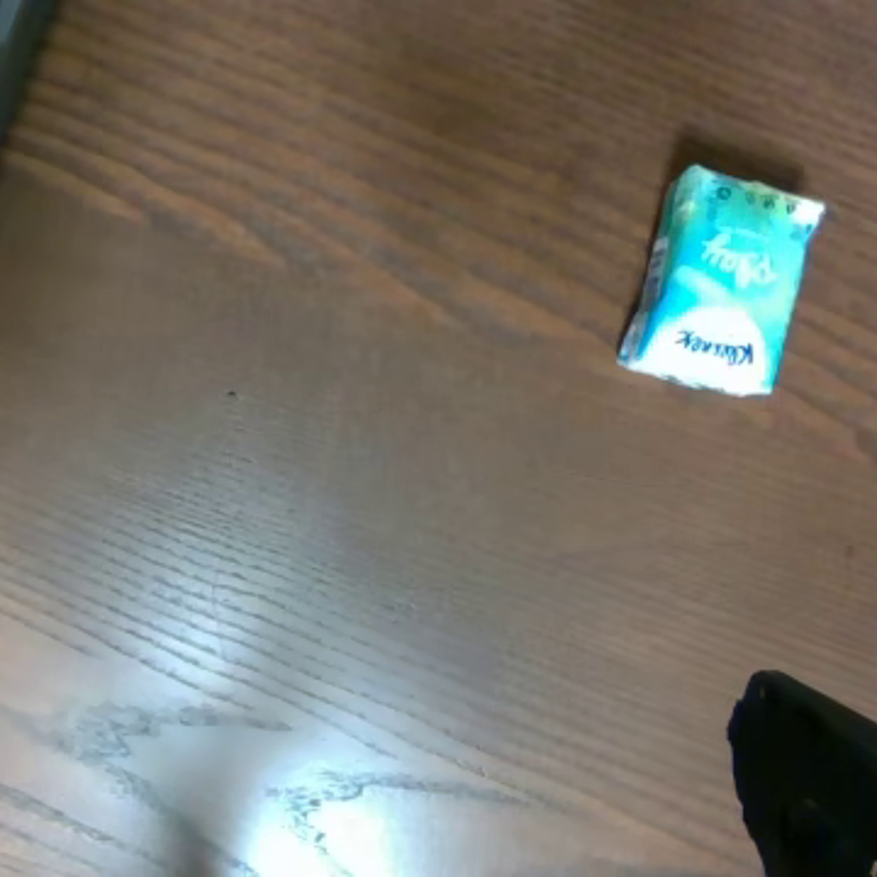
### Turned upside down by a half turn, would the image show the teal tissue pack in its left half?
yes

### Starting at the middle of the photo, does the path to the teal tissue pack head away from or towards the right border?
towards

